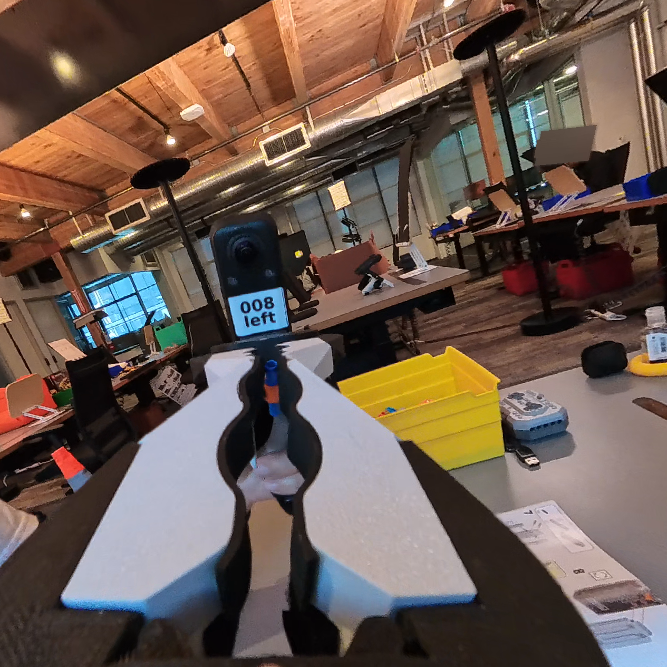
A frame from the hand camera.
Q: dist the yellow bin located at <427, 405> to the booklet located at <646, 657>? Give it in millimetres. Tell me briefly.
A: approx 292 millimeters
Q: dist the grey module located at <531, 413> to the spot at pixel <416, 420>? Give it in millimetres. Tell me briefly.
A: approx 149 millimeters
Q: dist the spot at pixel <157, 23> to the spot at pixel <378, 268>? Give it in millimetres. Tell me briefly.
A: approx 1906 millimeters
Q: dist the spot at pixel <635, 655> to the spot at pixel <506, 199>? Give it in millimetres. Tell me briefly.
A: approx 4831 millimeters
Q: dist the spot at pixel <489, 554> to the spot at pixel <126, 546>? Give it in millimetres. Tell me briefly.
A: approx 61 millimeters
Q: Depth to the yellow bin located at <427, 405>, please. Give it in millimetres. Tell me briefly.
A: Close to 520 millimeters.
